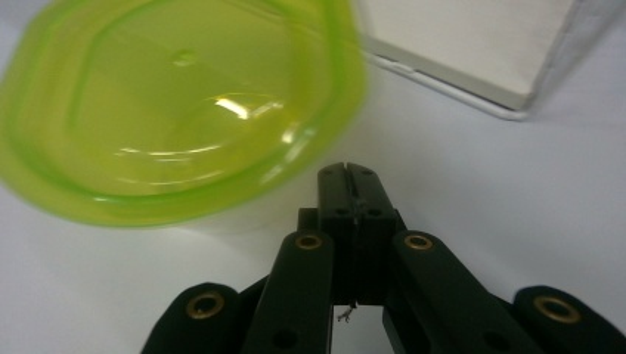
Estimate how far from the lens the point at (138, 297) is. 12.1 centimetres
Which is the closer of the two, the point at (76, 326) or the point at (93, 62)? The point at (76, 326)
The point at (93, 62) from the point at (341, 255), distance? 18.4 centimetres
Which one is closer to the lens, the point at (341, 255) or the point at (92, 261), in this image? The point at (341, 255)
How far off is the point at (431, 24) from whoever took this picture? 15.2 centimetres
